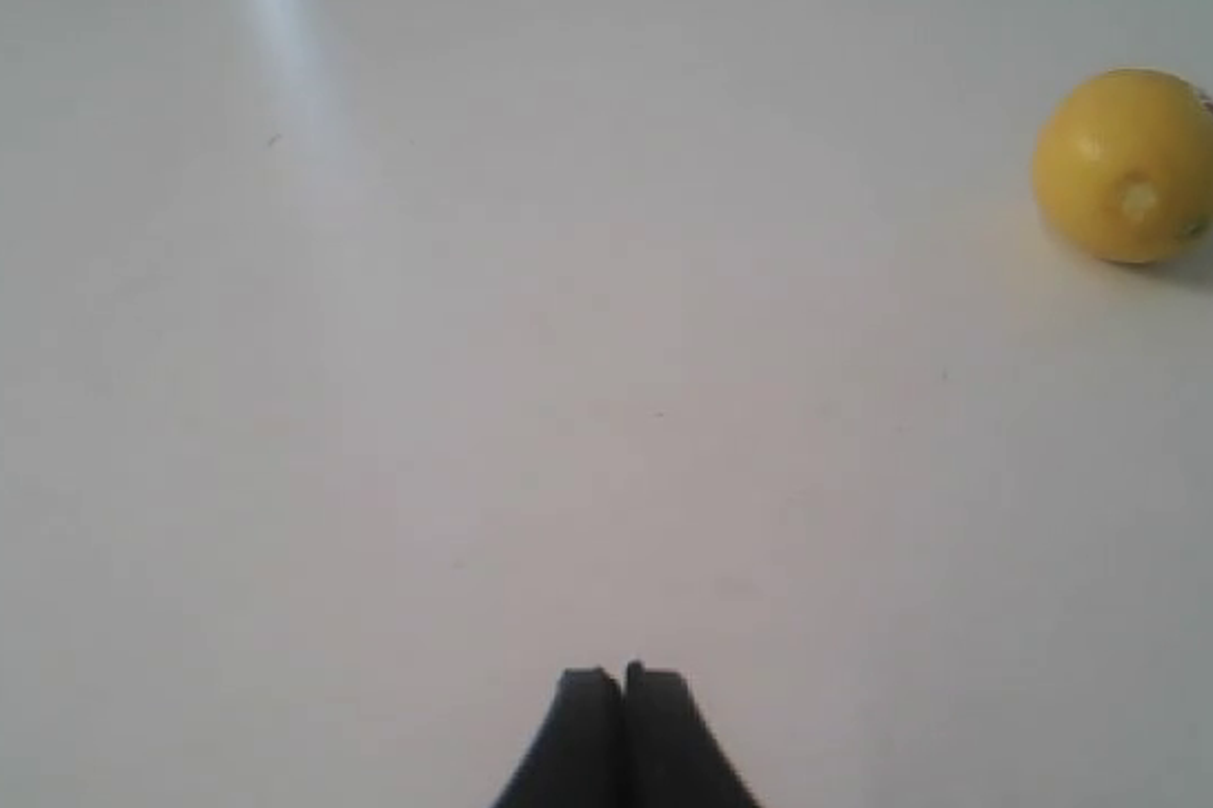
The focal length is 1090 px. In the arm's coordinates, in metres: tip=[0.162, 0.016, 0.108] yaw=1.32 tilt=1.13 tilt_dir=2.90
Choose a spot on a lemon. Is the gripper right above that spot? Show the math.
Lemon: at (1138, 161)
Going straight down, the gripper lands: below the image
Gap right in the image ≈ 0.156 m
Gap up in the image ≈ 0.238 m
Image right, in the arm's axes = (cos(yaw), sin(yaw)) = (cos(1.32), sin(1.32)) = (0.248, 0.969)
Image up, in the arm's axes = (-sin(yaw), cos(yaw)) = (-0.969, 0.248)
Move = gap right × image right + gap up × image up = 0.156 × (0.248, 0.969) + 0.238 × (-0.969, 0.248) = (-0.192, 0.210) m
Target = tip + move = (0.162, 0.016) + (-0.192, 0.210) = (-0.030, 0.226) m
Length of the move = √((-0.192)² + 0.210²) = 0.285 m
Lined up (within 0.02 m)? 0.285 ≥ 0.02, so no
